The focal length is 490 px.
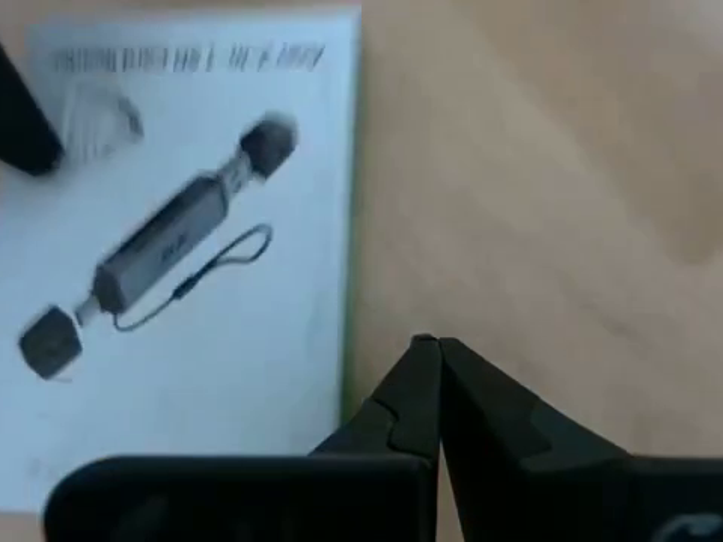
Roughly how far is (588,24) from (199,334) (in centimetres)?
12.5

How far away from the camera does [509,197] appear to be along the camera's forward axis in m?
0.115

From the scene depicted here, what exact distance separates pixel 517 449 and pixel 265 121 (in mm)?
98

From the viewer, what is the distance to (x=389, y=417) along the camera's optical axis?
67 mm

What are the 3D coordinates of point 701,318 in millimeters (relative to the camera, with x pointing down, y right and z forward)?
(11, 76, 103)

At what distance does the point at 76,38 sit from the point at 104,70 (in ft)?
0.049

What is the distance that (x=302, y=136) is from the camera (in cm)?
12.1

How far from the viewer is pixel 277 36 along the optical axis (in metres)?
0.126

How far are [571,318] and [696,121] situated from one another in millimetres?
59

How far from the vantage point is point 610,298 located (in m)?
0.107

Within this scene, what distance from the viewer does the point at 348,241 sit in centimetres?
11.7

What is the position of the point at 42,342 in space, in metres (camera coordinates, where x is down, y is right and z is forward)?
(0.017, -0.075, 0.117)

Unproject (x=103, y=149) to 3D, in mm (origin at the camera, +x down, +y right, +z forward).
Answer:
(-30, -65, 125)

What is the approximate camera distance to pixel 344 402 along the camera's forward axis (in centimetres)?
10.9

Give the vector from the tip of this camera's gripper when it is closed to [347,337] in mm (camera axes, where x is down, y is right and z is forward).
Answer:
(-4, -20, 3)

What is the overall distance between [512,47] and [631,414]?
0.308 feet

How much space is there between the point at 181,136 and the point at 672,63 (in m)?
0.125

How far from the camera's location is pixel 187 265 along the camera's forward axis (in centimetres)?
11.8

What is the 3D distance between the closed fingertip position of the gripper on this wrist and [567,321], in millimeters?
31

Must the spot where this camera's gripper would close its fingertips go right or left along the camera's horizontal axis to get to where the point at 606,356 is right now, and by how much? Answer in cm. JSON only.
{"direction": "right", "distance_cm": 3.8}

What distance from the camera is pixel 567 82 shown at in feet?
0.393

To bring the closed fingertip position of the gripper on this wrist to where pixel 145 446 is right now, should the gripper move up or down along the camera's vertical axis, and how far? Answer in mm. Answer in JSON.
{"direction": "down", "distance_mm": 20}
